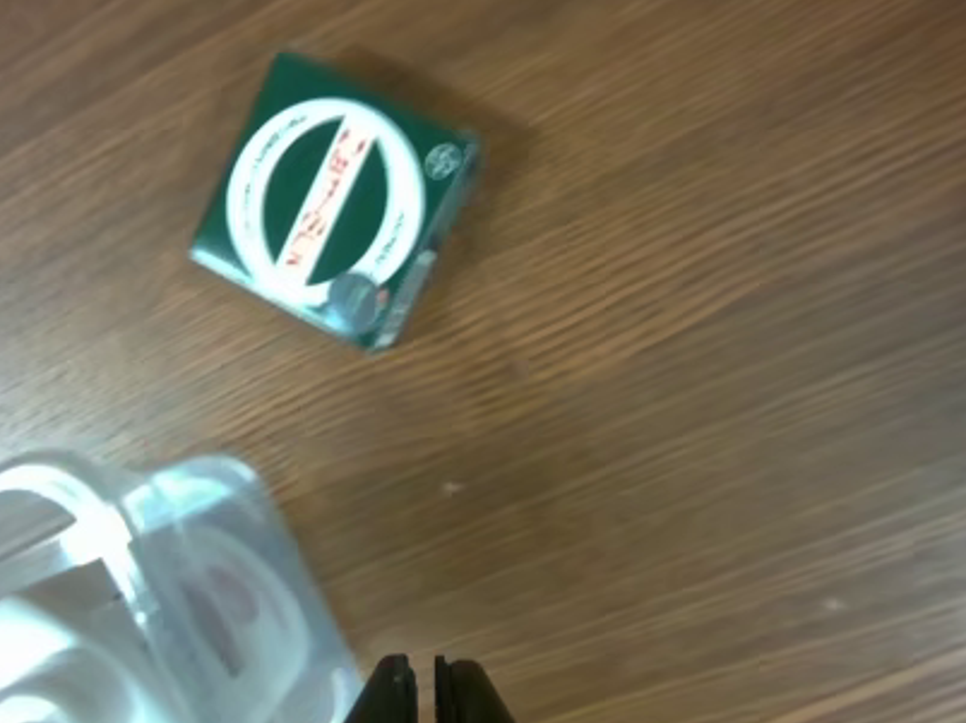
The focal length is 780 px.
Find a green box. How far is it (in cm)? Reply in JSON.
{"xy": [347, 178], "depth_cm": 21.5}
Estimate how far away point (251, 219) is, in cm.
22.1
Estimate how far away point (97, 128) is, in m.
0.25
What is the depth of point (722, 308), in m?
0.23
